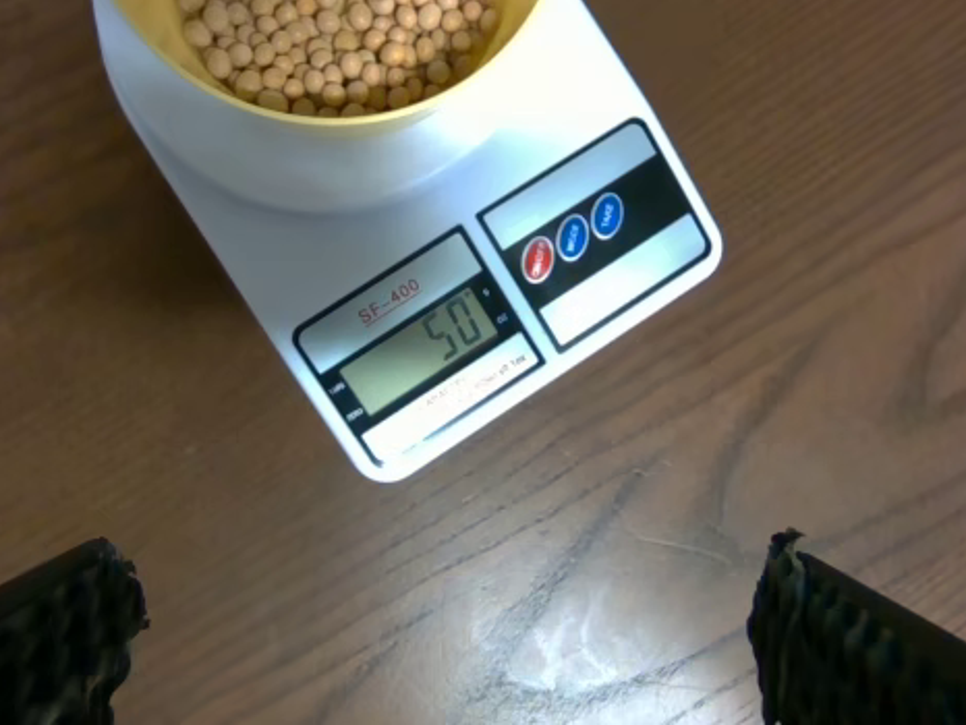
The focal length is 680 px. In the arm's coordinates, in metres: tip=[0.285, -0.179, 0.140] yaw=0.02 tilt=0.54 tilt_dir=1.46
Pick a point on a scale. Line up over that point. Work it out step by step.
Scale: at (434, 297)
Spot straight below the gripper: (416, 478)
Offset right in the picture ≈ 0.004 m
Offset up in the picture ≈ 0.062 m
Picture right, in the arm's axes = (cos(yaw), sin(yaw)) = (cos(0.02), sin(0.02)) = (1.000, 0.020)
Picture up, in the arm's axes = (-sin(yaw), cos(yaw)) = (-0.020, 1.000)
Move = offset right × picture right + offset up × picture up = 0.004 × (1.000, 0.020) + 0.062 × (-0.020, 1.000) = (0.003, 0.062) m
Goal = tip + move = (0.285, -0.179) + (0.003, 0.062) = (0.288, -0.117) m
Length of the move = √(0.003² + 0.062²) = 0.062 m
Lined up before the move (within 0.02 m)? 0.062 ≥ 0.02, so no
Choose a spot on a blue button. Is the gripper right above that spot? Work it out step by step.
Blue button: at (608, 210)
Spot straight below the gripper: (416, 478)
Offset right in the picture ≈ 0.064 m
Offset up in the picture ≈ 0.093 m
Picture right, in the arm's axes = (cos(yaw), sin(yaw)) = (cos(0.02), sin(0.02)) = (1.000, 0.020)
Picture up, in the arm's axes = (-sin(yaw), cos(yaw)) = (-0.020, 1.000)
Move = offset right × picture right + offset up × picture up = 0.064 × (1.000, 0.020) + 0.093 × (-0.020, 1.000) = (0.062, 0.094) m
Goal = tip + move = (0.285, -0.179) + (0.062, 0.094) = (0.347, -0.085) m
Length of the move = √(0.062² + 0.094²) = 0.113 m
Lined up (within 0.02 m)? 0.113 ≥ 0.02, so no
